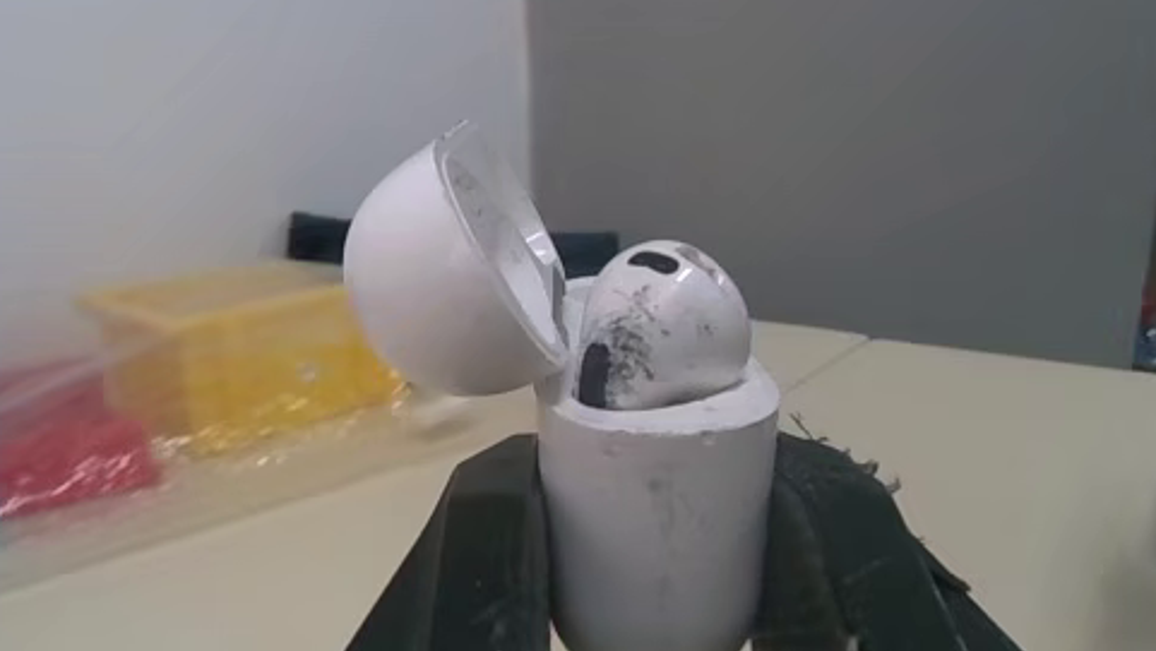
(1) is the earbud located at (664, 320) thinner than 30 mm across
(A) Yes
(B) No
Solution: A
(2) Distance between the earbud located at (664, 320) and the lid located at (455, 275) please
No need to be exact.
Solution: 17 mm
